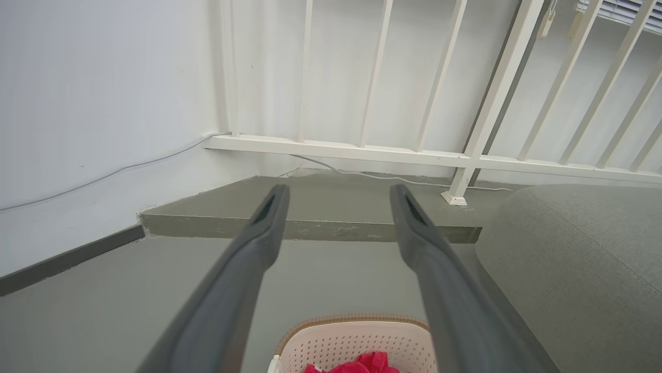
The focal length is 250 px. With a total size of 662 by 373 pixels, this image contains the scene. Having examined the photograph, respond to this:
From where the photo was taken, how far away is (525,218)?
0.517 meters

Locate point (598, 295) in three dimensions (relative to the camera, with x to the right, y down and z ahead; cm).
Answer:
(42.2, 18.4, 36.8)

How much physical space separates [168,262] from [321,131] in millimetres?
661

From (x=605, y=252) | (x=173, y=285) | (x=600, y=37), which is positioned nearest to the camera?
(x=605, y=252)

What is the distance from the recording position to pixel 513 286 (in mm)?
518

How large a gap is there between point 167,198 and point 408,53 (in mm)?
905

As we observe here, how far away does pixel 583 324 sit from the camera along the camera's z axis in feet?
1.246

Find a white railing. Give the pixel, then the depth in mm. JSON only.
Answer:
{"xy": [362, 151], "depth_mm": 776}

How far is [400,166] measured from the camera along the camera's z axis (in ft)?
3.426

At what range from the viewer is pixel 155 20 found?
0.512 meters

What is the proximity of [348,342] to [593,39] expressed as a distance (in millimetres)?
1204

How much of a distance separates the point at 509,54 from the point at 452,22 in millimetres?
206

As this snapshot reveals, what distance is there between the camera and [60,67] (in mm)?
431

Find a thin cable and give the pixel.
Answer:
[103, 177]

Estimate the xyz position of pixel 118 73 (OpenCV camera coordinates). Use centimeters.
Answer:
(-43.6, -21.5, 50.2)

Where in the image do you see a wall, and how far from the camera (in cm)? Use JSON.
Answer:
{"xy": [103, 77], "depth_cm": 48.7}

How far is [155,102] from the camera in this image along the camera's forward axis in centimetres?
57.7

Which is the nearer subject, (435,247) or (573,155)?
(435,247)

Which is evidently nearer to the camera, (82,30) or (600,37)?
(82,30)

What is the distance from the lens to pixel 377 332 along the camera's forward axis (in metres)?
0.439
